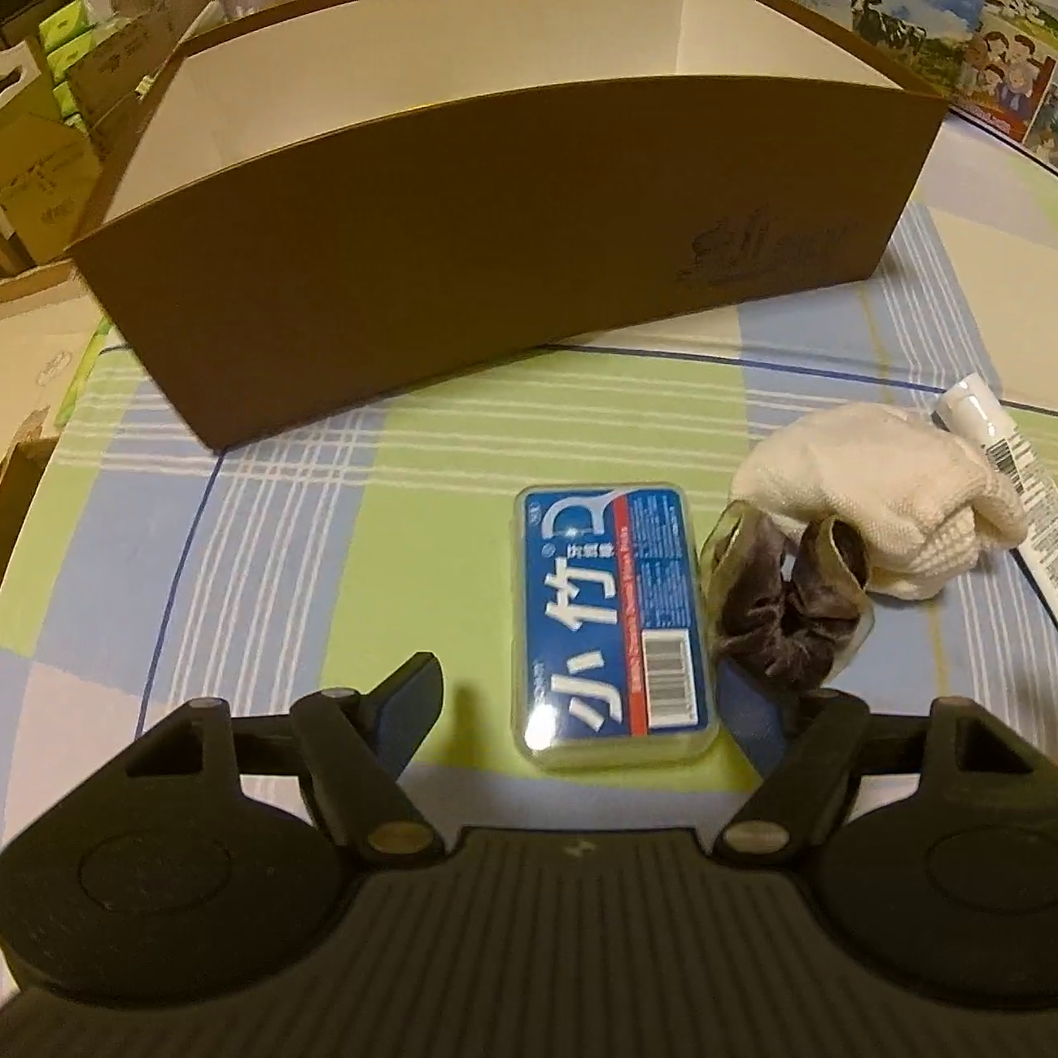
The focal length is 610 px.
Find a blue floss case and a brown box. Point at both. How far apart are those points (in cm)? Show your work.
Blue floss case: at (617, 623), depth ≈ 16.5 cm
Brown box: at (507, 269), depth ≈ 20.6 cm
Gap across the image ≈ 12.4 cm
Depth gap = 20.6 - 16.5 = 4.1 cm
Total distance = √(gap across the image² + depth gap²) = √(12.4² + 4.1²) = 13.1 cm
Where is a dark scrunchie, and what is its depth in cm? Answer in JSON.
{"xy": [788, 607], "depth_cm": 16.5}
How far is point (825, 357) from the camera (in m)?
0.256
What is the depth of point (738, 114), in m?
0.172
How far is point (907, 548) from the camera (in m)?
0.165
